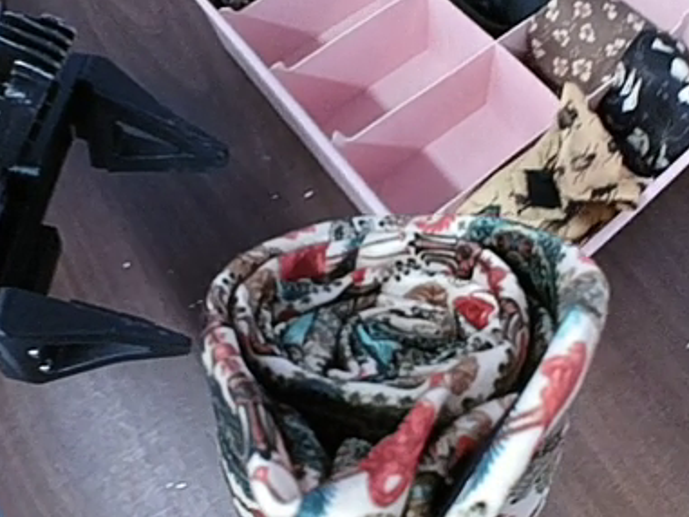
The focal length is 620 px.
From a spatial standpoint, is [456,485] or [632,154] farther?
[632,154]

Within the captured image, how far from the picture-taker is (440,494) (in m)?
0.074

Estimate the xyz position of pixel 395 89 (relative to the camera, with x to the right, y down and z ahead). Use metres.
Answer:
(0.033, -0.111, 0.393)

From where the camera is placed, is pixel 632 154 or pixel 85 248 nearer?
pixel 632 154

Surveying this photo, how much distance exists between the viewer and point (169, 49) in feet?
1.424

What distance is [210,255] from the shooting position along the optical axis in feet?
1.232

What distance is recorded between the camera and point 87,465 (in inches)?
13.47

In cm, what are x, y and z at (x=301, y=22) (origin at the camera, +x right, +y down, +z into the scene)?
(-3.0, -15.5, 38.4)

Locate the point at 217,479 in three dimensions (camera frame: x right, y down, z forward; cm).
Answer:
(-7.3, 12.7, 33.2)

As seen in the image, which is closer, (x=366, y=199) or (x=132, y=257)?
(x=366, y=199)

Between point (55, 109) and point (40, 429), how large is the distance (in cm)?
22.1

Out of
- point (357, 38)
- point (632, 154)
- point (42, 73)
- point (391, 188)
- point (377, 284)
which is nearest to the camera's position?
point (377, 284)

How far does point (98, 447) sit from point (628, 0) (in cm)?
43.4

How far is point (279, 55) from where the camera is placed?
15.60 inches

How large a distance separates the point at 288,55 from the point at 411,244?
312 mm

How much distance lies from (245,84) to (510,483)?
38.6 cm

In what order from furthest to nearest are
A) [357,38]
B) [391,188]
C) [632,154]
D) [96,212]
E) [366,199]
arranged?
1. [96,212]
2. [391,188]
3. [357,38]
4. [632,154]
5. [366,199]

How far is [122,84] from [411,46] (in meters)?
0.201

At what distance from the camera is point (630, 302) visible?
33.4 cm

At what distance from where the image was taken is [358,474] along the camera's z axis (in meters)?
0.071

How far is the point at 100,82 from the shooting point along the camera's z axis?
0.829 feet

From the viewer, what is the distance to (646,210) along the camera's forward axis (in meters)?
0.351

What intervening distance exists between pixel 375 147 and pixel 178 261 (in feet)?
0.473
